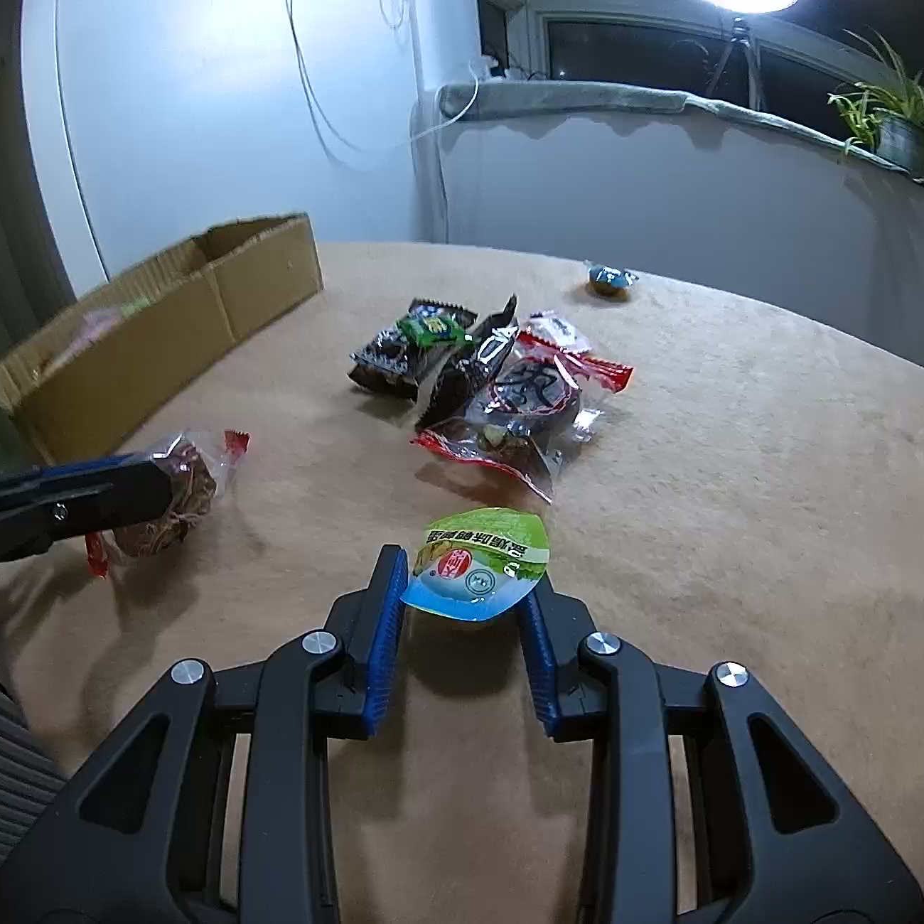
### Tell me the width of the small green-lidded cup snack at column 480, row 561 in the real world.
3.2 centimeters.

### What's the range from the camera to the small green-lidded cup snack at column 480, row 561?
10.7 centimeters.

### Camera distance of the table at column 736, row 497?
14.9 centimeters.

